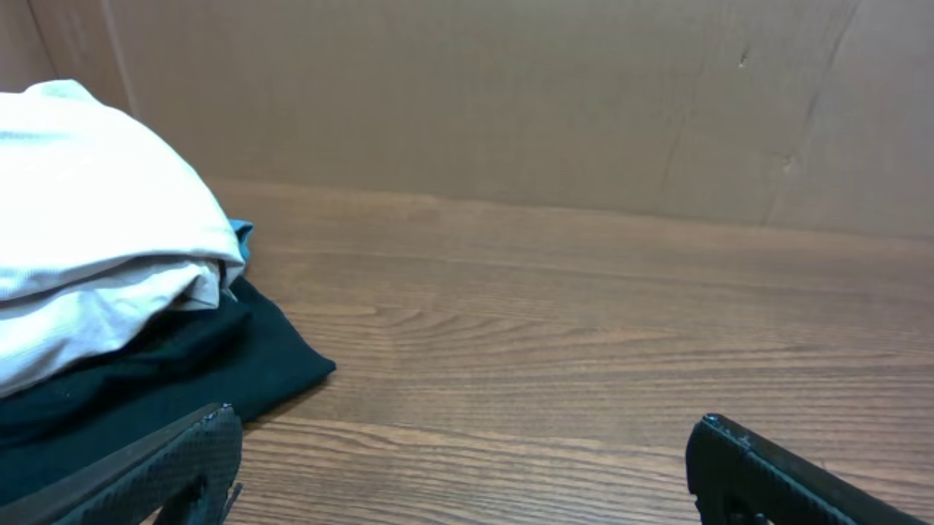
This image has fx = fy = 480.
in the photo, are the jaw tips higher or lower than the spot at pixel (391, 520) higher
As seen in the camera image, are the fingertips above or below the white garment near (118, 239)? below
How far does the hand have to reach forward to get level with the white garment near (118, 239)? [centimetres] 15.0 cm
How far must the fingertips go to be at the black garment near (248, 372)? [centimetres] 23.7 cm
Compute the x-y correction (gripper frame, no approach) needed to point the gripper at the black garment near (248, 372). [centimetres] 13.4 cm to the left and 11.4 cm down
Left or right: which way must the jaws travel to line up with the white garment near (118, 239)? left
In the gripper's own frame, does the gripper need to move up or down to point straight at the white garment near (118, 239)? down
